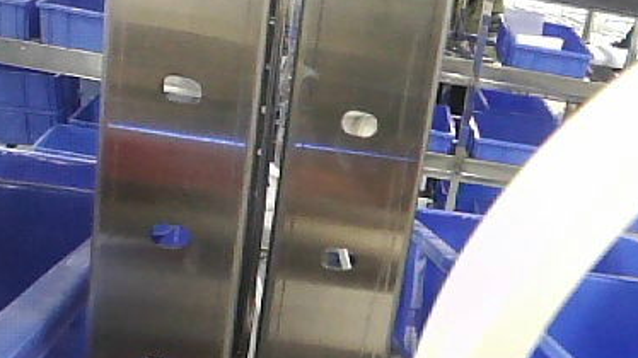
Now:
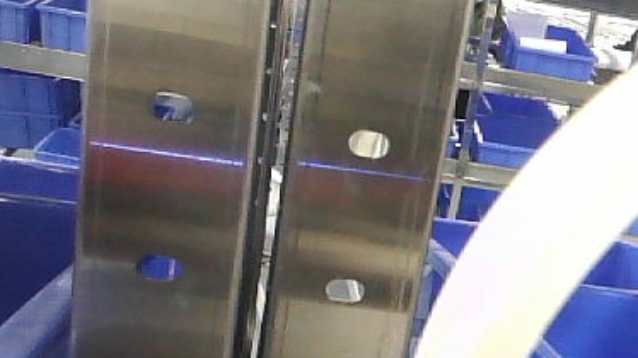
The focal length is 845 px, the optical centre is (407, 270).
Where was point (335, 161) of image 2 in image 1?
[328, 142]
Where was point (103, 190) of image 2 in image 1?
[118, 169]
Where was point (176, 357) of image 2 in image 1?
[184, 320]
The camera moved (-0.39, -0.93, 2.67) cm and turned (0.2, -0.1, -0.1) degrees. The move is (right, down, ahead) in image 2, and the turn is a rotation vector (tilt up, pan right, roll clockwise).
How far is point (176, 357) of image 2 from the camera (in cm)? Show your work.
Match in image 1: (184, 320)
Lens distortion: small
With the camera's turn undone = (184, 320) rotated by (-0.2, 0.1, 0.1) degrees = (185, 323)
Shift in y = 323 - 357 = -34 px
Pixels from centre = 323 - 270 = 53 px
Depth = (focal length * move down - pixels from centre * move ahead) / shift = (845 * (-0.93) - 53 * 2.67) / (-34) = (-785.85 - 141.51) / (-34) = -927.36 / (-34) = 27.3 cm
